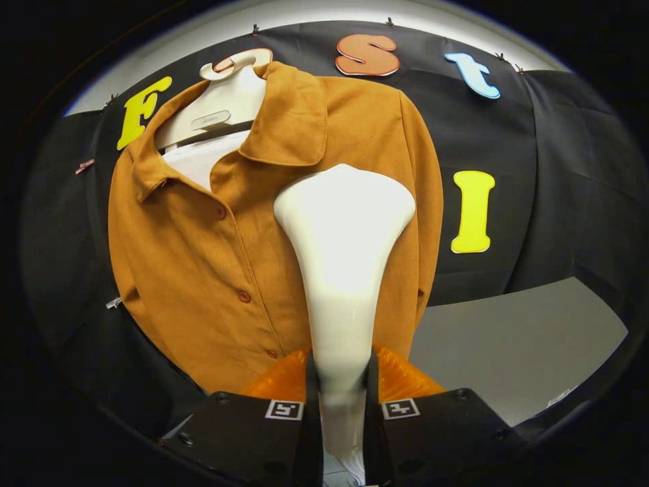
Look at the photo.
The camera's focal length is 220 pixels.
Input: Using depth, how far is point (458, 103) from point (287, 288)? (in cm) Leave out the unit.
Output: 76.9
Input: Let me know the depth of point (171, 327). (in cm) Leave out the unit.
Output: 22.8
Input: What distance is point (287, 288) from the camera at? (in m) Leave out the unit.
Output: 0.204
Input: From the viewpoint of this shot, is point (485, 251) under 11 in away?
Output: No
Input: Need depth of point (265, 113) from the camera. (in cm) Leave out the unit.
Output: 13.7
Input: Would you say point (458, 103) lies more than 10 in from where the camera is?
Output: Yes
